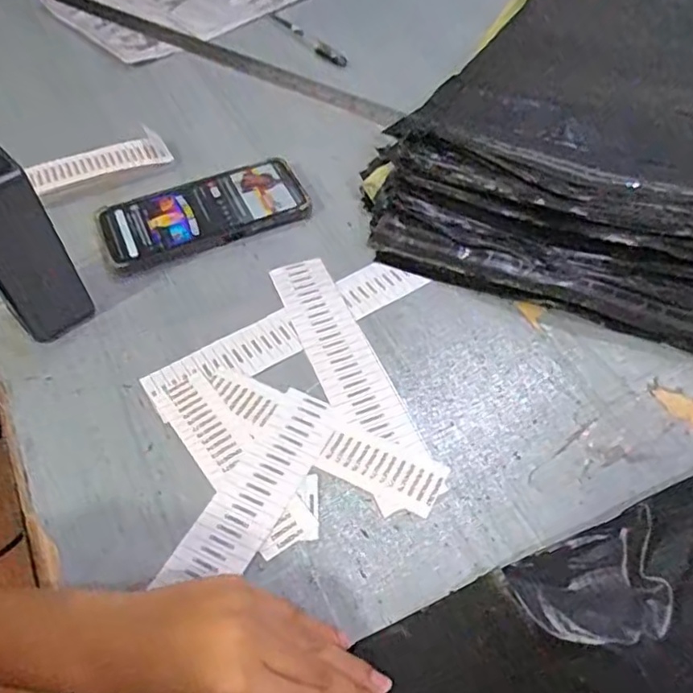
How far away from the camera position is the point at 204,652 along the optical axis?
0.892 ft

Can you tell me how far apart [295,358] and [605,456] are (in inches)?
8.59

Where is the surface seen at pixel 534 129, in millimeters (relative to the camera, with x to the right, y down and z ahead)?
(153, -174, 522)

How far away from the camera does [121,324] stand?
488 millimetres

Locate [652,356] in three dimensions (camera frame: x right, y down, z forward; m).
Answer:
(0.214, 0.008, 0.437)

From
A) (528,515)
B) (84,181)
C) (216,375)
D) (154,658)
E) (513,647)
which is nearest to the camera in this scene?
(154,658)

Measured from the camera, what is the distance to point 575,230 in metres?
0.468

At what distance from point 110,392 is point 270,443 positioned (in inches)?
4.84

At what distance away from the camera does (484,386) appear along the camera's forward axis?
1.411ft

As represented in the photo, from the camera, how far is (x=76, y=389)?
0.444 metres

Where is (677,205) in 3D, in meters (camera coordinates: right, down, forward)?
(0.238, -0.100, 0.456)

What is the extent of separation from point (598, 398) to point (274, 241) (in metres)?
0.286

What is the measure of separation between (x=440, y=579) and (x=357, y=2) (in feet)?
4.668

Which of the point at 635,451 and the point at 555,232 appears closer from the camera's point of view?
the point at 635,451

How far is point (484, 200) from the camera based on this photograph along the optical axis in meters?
0.494

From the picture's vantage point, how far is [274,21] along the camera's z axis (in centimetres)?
78.1

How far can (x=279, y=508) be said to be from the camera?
1.243 ft

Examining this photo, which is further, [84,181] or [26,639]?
[84,181]

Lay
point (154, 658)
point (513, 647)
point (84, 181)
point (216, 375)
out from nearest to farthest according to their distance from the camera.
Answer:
point (154, 658), point (513, 647), point (216, 375), point (84, 181)

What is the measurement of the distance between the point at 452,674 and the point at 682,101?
0.490 meters

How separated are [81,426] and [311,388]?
0.516ft

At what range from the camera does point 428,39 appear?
1.599 metres
